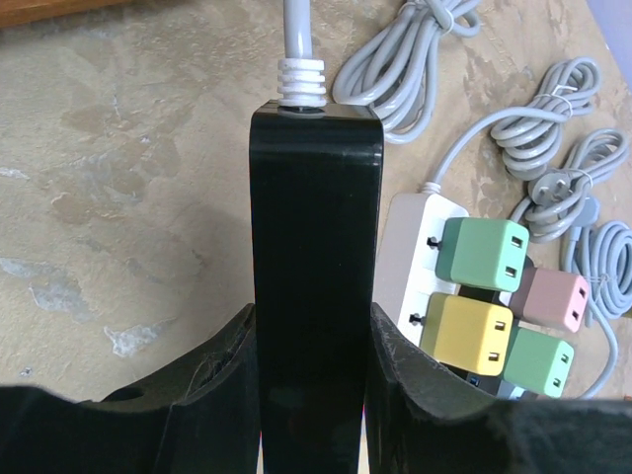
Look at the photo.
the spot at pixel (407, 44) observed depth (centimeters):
25.2
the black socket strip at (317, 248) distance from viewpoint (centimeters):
10.4
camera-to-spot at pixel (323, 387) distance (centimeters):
12.0
